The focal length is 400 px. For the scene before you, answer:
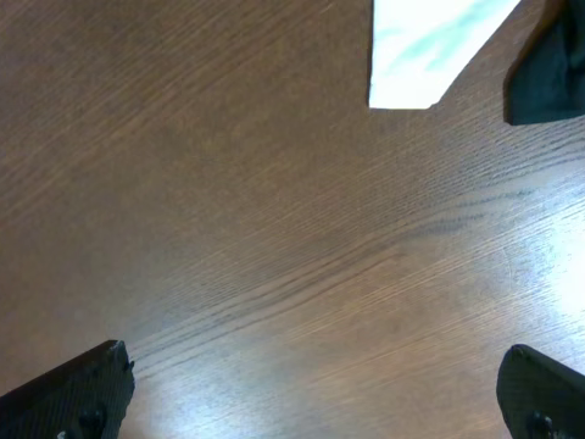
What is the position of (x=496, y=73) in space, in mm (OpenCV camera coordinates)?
(127, -91, 238)

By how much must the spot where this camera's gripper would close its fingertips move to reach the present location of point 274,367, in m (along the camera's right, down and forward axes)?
(-0.020, 0.094, 0.248)

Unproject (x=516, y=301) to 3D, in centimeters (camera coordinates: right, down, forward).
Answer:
(16.8, 6.2, 28.7)

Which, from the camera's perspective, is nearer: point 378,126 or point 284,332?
point 378,126

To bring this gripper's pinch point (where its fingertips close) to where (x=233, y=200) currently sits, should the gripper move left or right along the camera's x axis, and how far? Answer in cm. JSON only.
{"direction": "left", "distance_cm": 4.8}

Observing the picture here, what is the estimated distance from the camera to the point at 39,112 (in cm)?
29.8

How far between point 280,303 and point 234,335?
0.054m

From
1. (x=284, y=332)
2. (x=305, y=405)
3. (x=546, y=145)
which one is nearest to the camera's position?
(x=546, y=145)

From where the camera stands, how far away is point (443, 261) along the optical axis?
28.6cm

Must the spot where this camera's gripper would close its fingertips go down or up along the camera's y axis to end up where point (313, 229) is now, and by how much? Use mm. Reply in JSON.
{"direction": "up", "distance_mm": 27}

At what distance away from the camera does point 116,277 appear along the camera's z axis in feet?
1.106

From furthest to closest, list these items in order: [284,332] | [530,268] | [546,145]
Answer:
[284,332] > [530,268] > [546,145]

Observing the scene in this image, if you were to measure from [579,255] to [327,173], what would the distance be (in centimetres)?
18.9

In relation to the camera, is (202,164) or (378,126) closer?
(378,126)

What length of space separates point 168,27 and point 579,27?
249mm

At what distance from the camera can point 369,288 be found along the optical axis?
0.303 metres

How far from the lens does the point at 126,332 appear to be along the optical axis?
35.6cm

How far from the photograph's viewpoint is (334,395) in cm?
34.4

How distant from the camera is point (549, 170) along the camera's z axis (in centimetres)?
25.2

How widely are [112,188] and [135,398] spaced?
0.207 meters

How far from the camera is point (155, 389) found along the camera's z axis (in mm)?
374

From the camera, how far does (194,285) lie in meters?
0.327

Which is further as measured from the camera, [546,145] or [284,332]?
[284,332]

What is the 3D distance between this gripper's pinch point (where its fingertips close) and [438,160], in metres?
0.206

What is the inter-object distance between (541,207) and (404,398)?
0.192m

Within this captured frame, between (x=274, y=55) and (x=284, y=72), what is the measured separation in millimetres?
12

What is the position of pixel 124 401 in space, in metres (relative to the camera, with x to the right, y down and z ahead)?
(-0.040, 0.043, 0.096)
